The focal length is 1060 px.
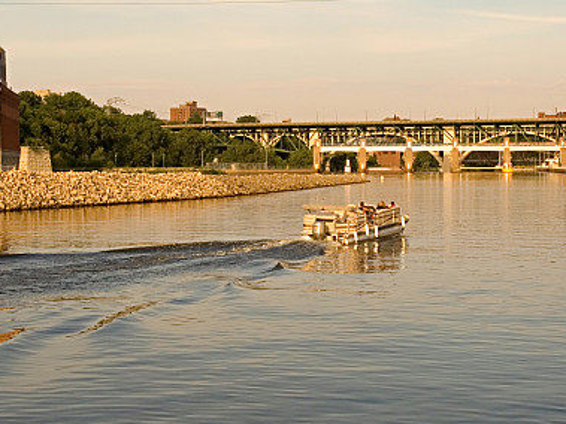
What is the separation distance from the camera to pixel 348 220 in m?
60.6

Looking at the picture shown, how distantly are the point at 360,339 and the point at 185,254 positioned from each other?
23.6 metres

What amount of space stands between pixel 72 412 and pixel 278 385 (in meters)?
4.53

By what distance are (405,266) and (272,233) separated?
68.5 feet

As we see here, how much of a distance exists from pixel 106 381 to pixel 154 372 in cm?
137

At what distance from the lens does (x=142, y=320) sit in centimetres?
3148

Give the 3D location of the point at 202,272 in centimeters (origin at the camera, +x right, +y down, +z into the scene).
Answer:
(-334, 252, 4409)

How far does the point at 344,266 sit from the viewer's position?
157 ft

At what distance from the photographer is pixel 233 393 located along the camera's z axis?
21.6 meters

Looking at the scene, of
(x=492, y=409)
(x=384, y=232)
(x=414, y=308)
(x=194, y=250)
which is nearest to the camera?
(x=492, y=409)

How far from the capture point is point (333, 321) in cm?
3138

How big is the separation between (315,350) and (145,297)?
11262mm

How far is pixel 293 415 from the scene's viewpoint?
19.6 metres

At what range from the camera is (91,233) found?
6887cm

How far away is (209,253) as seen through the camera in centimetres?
5169

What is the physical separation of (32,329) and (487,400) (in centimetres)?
1384

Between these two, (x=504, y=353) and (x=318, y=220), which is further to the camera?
(x=318, y=220)

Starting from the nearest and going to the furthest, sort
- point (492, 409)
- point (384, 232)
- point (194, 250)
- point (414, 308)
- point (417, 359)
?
point (492, 409), point (417, 359), point (414, 308), point (194, 250), point (384, 232)

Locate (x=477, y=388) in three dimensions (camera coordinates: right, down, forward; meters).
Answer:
(4.02, 3.66, 21.85)

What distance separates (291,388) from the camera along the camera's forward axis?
72.0 ft

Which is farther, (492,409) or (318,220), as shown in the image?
(318,220)

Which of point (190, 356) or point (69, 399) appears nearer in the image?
point (69, 399)

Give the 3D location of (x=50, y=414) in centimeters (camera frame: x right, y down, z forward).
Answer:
(-432, 376, 1976)
